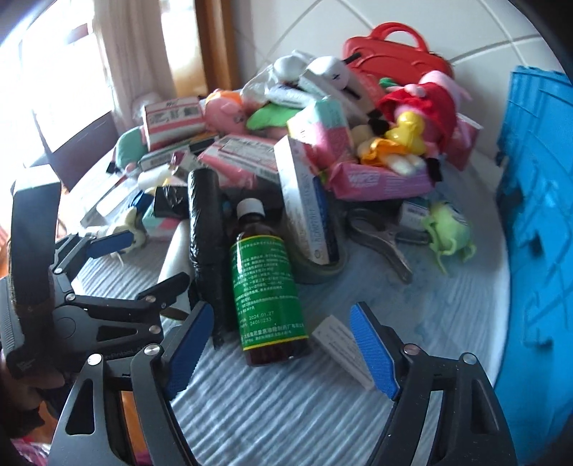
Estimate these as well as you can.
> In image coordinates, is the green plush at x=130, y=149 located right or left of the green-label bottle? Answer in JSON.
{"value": "left"}
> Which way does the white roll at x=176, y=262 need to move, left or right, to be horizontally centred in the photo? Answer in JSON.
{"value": "right"}
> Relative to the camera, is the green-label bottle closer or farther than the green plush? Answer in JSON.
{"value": "closer"}
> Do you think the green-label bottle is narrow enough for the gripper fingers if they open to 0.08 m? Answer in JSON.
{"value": true}
